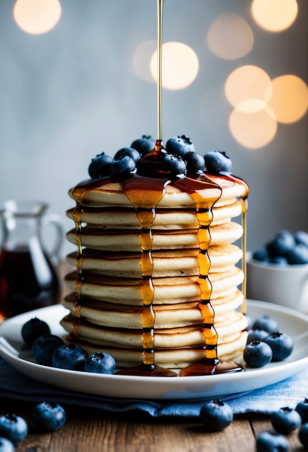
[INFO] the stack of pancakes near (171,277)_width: 10.0 centimetres.
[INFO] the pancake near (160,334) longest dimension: 9.9 centimetres.
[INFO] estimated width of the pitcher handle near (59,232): 2.1 centimetres.
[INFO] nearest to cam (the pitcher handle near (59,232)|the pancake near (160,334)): The pancake.
